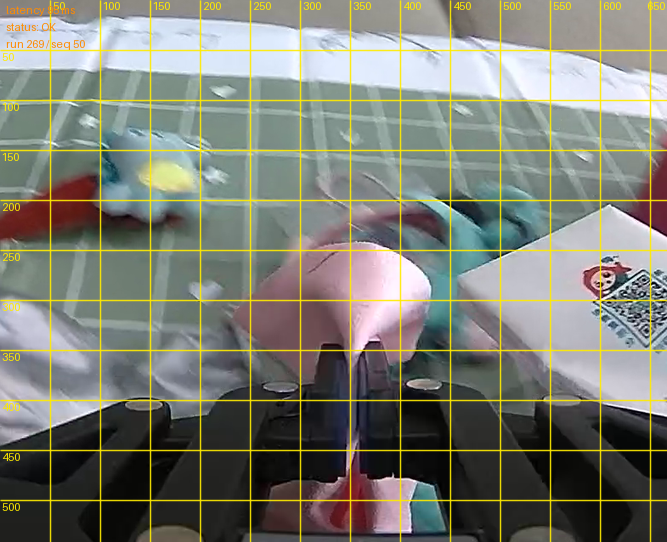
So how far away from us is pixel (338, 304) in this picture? 0.149 m.
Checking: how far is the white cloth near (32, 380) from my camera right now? 0.246 m.
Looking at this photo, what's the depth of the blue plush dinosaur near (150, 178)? 0.323 m.
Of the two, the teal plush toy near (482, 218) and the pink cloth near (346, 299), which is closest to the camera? The pink cloth.
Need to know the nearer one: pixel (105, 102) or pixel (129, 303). Pixel (129, 303).
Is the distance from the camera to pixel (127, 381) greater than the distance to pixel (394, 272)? Yes.
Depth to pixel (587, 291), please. 0.156 m.
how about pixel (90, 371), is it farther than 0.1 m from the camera Yes.
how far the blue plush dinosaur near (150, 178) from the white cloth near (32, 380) 0.127 m.
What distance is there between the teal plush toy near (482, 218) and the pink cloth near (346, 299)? 0.182 m.
